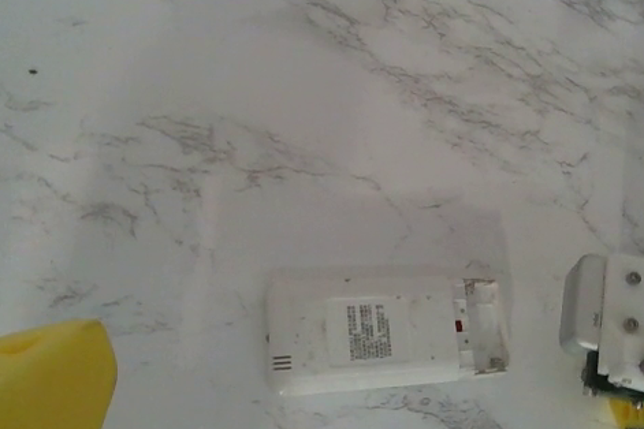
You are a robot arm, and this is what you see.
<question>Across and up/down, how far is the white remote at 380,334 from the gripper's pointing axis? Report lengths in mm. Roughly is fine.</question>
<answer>Left: 2 mm, then down: 118 mm.</answer>
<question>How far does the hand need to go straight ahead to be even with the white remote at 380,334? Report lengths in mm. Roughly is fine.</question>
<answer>123 mm.</answer>
